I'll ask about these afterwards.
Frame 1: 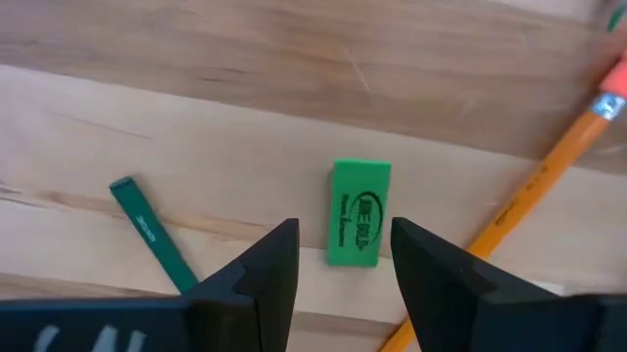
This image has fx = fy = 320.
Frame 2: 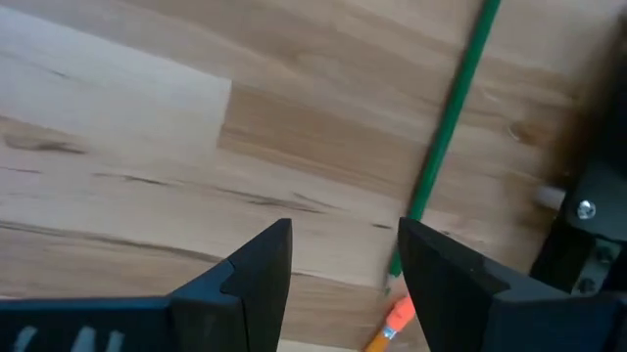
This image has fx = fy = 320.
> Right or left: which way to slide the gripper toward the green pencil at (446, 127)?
Right
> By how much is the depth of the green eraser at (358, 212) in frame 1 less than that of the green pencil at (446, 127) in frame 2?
2.0 inches
